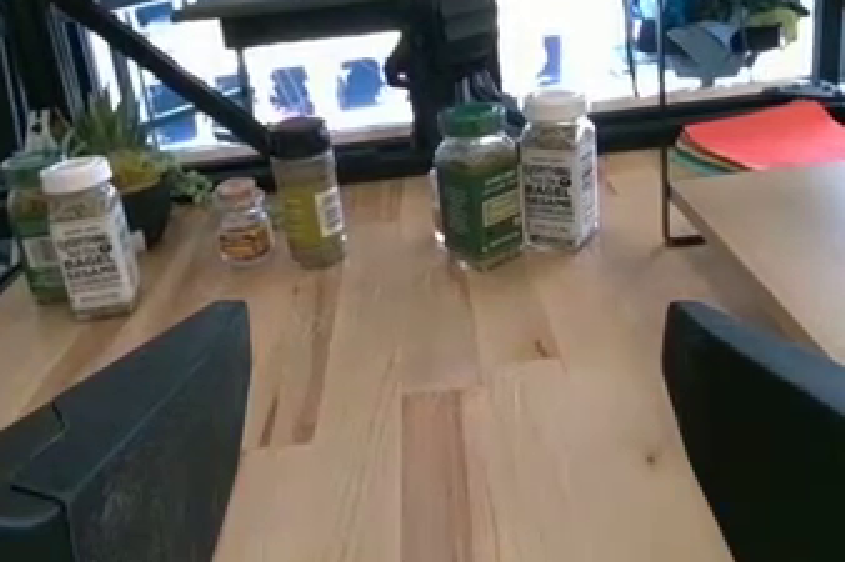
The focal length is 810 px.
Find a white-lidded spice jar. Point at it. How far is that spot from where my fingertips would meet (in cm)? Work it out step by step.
Where the fingertips would meet: pixel (464, 335), depth ≈ 10.9 cm
White-lidded spice jar: pixel (88, 231), depth ≈ 54.9 cm
Ahead = object depth - fingertip depth = 54.9 - 10.9 = 44.0 cm
Right of the fingertips ≈ -21.1 cm
Down from the fingertips ≈ 0.5 cm
Total distance = √(ahead² + right² + down²) = √(44.0² + (-21.1)² + 0.5²) = 48.8 cm
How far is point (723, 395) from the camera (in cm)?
9.0
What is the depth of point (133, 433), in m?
0.070
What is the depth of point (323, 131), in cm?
58.4
